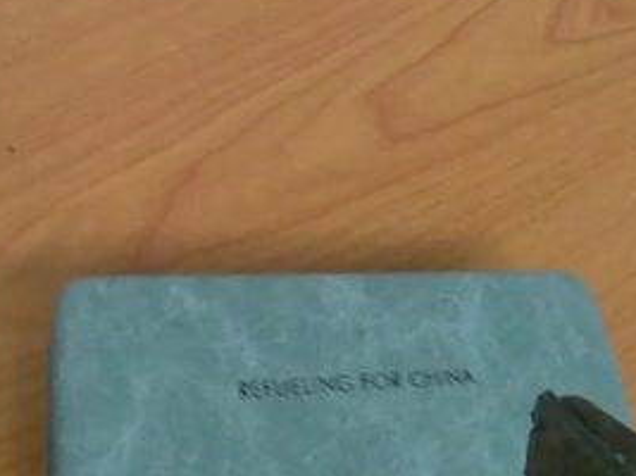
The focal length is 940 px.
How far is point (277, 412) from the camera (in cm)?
24.2
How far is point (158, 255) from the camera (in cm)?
29.8
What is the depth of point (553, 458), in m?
0.086
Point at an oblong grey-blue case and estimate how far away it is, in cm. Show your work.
Pixel: (227, 408)
Opposite edges: (52, 412), (626, 405)
Size in pixels = √((626 − 52)² + (412 − 405)²) = 574 px
Physical size ≈ 15.9 cm
Depth = focal length × physical size / size in pixels = 940 × 15.9 / 574 = 26.0 cm
